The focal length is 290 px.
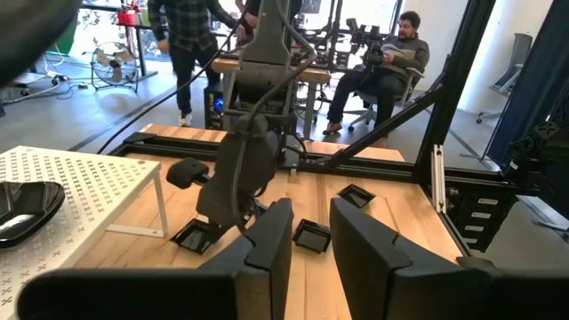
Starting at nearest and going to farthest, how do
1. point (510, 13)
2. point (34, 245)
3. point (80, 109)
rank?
point (34, 245)
point (80, 109)
point (510, 13)

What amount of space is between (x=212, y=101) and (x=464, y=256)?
7.449ft

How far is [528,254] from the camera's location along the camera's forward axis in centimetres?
183.9

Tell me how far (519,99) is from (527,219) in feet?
4.128

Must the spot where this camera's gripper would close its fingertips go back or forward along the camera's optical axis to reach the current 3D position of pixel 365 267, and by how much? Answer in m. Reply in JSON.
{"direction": "back", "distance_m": 0.038}

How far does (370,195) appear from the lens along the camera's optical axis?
0.618 metres

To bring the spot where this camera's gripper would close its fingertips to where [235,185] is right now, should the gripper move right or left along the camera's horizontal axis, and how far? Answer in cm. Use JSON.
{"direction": "left", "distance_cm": 6.7}

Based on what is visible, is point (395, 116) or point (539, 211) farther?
point (539, 211)

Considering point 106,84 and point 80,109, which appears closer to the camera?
point 80,109

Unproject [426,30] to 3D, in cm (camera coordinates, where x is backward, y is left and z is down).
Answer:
(-360.4, -176.6, -167.0)

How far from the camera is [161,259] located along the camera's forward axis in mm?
437

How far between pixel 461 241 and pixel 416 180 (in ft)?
0.654

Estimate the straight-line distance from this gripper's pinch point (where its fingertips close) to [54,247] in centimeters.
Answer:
28.4

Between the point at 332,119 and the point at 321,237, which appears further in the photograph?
the point at 332,119

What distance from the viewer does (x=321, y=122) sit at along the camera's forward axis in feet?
10.412

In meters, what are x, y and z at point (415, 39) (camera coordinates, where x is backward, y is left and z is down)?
(-3.078, -1.392, -1.329)

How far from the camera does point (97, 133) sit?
8.418ft

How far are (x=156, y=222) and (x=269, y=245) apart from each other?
1.628 feet

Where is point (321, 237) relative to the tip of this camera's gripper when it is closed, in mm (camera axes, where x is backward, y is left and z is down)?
(-385, -50, 109)

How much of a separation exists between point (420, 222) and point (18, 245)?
1.968ft

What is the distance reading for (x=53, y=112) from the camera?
2897 millimetres

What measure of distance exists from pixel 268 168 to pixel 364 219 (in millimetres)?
237

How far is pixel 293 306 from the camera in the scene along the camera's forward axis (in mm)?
387

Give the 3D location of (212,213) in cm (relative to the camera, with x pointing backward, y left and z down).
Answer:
(-35.0, 9.0, 6.2)

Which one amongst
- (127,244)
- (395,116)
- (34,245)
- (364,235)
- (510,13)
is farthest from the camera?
(510,13)

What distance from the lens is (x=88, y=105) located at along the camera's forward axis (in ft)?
10.347

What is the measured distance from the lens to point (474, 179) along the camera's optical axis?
0.720 metres
